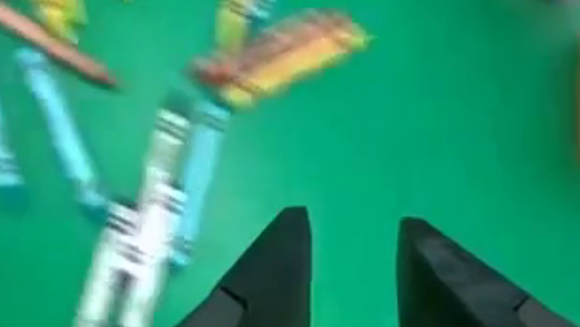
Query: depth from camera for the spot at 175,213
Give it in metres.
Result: Around 0.286 m
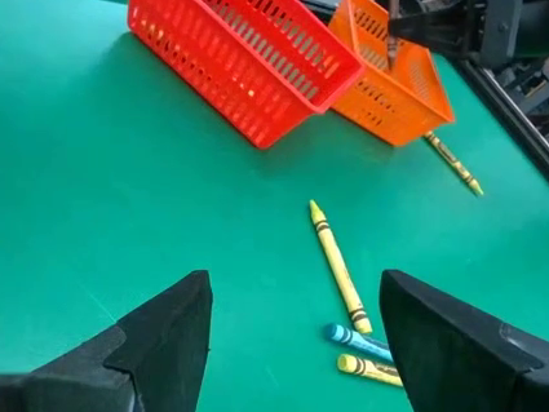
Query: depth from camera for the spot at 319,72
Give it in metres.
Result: Around 0.326 m
